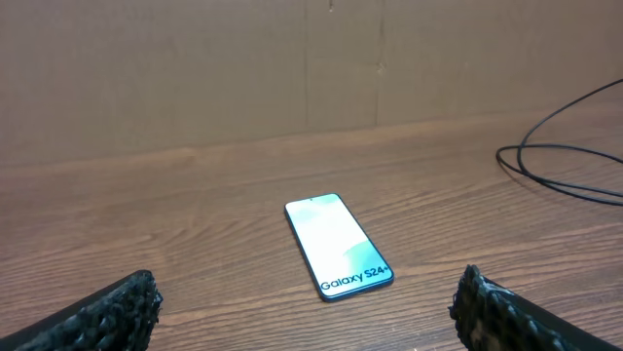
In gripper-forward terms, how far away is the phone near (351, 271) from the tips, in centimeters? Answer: ~16.7 cm
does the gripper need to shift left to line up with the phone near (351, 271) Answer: no
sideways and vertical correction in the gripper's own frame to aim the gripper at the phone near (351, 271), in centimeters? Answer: right 3.9 cm and down 14.8 cm
